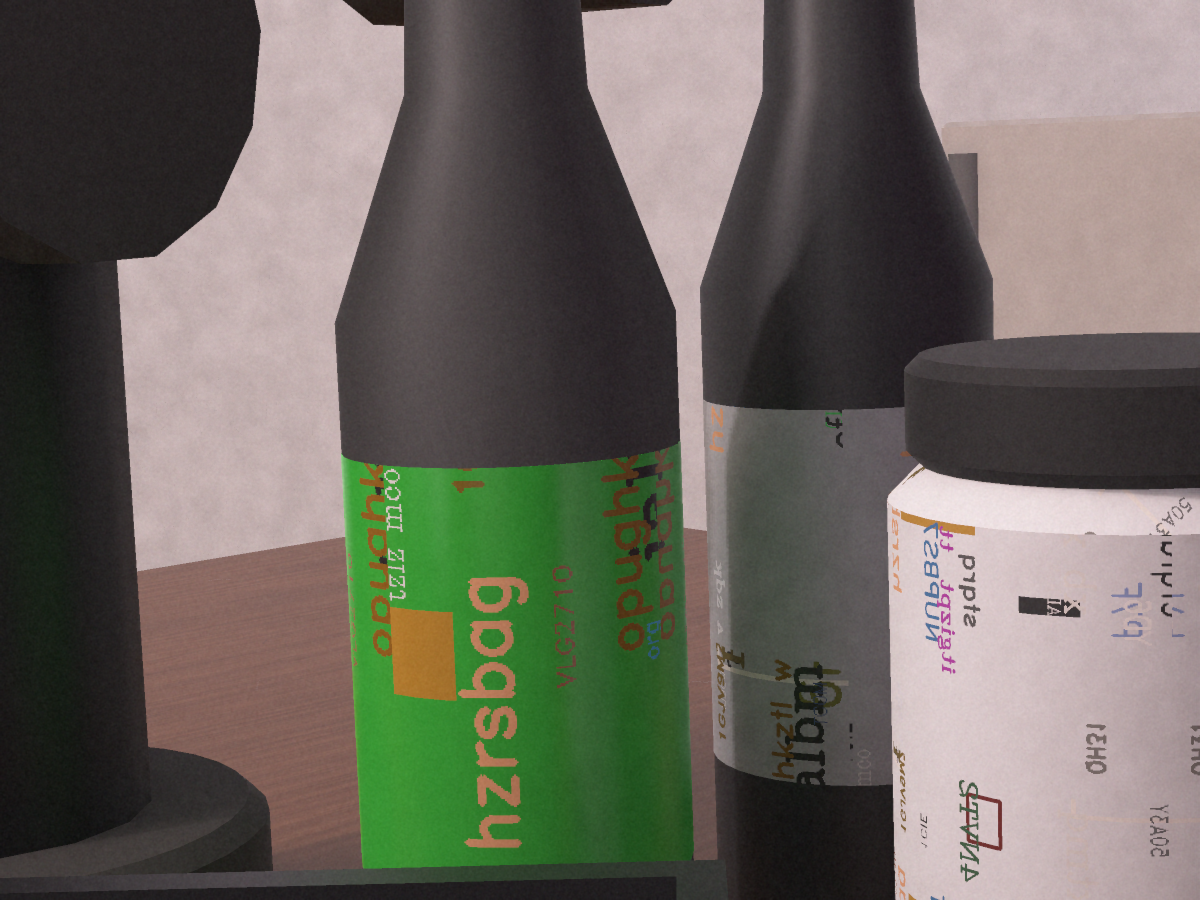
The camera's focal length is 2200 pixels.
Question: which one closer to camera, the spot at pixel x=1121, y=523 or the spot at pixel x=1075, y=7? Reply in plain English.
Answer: Closer: the spot at pixel x=1121, y=523

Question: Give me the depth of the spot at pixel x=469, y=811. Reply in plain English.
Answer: It's about 36.9 centimetres away.

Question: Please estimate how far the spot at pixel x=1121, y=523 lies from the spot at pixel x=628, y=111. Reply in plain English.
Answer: I get 235.1 centimetres.

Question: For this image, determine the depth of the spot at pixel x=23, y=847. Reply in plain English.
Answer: I'd say 42.8 centimetres.

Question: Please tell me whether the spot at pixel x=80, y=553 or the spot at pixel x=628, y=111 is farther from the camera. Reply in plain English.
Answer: The spot at pixel x=628, y=111, I'd say.

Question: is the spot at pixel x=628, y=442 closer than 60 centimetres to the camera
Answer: yes

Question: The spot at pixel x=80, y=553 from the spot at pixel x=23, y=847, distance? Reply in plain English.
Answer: I get 5.8 centimetres.

